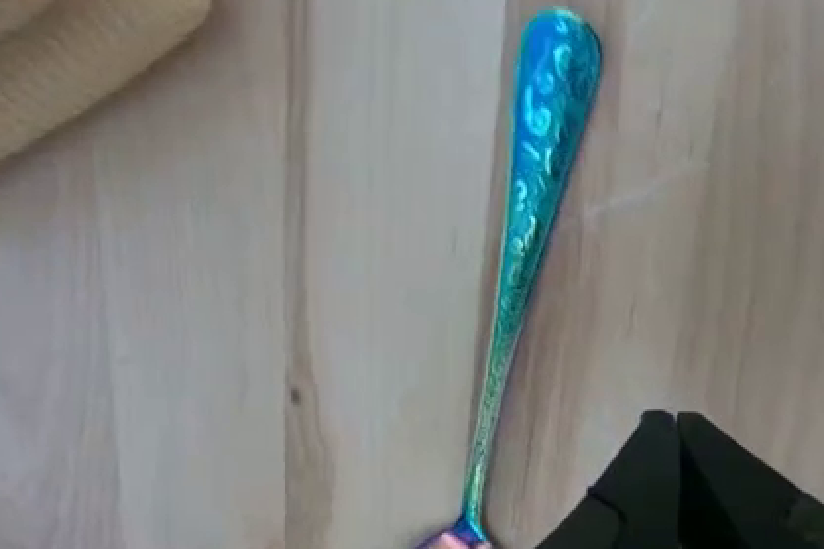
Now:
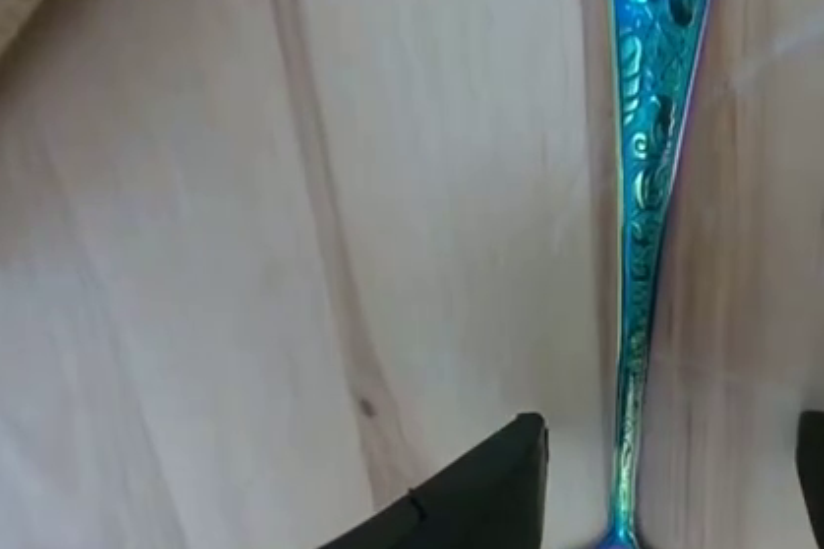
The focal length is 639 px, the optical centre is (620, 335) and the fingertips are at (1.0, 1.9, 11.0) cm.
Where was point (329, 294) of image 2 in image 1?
[284, 309]
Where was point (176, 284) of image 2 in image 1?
[166, 285]
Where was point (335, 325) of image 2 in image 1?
[284, 333]
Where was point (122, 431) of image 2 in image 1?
[90, 390]
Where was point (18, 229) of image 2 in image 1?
[48, 225]
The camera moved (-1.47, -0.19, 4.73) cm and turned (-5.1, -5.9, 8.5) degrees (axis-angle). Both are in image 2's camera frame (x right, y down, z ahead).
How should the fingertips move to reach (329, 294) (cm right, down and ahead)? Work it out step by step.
Same point in image 1: (284, 309)
Lens distortion: small
Without the rotation = (284, 309) rotated by (5.1, 5.9, -8.5) degrees = (358, 298)
Disparity in x = 358 - 329 = 29 px
Pixels from centre = 358 - 620 = -262 px
Depth = (focal length * move right - pixels from centre * move ahead) / disparity = (639 * (-1.47) - (-262) * 4.73) / 29 = (-939.33 - (-1239.26)) / 29 = 299.93 / 29 = 10.3 cm
Right of the camera = (x - centre x) * depth / focal length = (329 - 620) * 10.3 / 639 = -4.7 cm
Down from the camera = (y - centre y) * depth / focal length = (294 - 335) * 10.3 / 639 = -0.7 cm
Offset = (right, down, depth) - fingertips = (-4.7, -0.7, 10.3) - (1.0, 1.9, 11.0) = (-5.7, -2.6, -0.7) cm
Between the fingers? no
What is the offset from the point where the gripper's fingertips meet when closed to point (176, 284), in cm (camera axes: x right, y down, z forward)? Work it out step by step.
Same point in image 1: (166, 285)
Lens distortion: small
Without the rotation = (166, 285) rotated by (5.1, 5.9, -8.5) degrees = (250, 292)
Disparity in x = 250 - 176 = 74 px
Pixels from centre = 250 - 620 = -370 px
Depth = (focal length * move right - pixels from centre * move ahead) / disparity = (639 * (-1.47) - (-370) * 4.73) / 74 = (-939.33 - (-1750.1)) / 74 = 810.77 / 74 = 11.0 cm
Right of the camera ~ -7.8 cm
Down from the camera ~ -0.9 cm
Offset = (right, down, depth) - fingertips = (-7.8, -0.9, 11.0) - (1.0, 1.9, 11.0) = (-8.8, -2.8, 0.0) cm
Between the fingers? no
